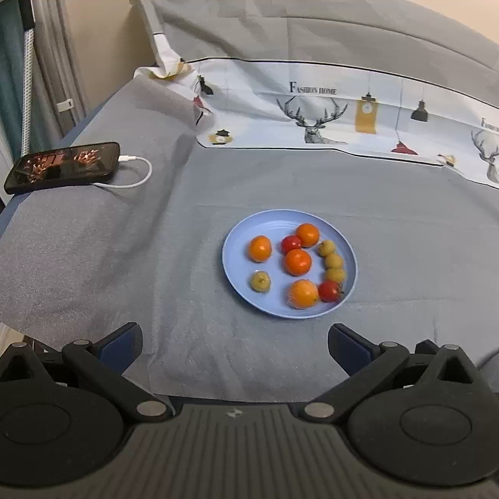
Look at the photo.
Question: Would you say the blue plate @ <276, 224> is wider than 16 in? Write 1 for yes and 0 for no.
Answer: 0

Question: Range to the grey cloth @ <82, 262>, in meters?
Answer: 0.257 m

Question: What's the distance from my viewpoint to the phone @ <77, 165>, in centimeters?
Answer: 30.0 cm

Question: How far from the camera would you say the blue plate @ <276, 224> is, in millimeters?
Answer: 452 mm

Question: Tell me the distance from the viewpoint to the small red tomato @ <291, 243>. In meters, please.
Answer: 0.410 m

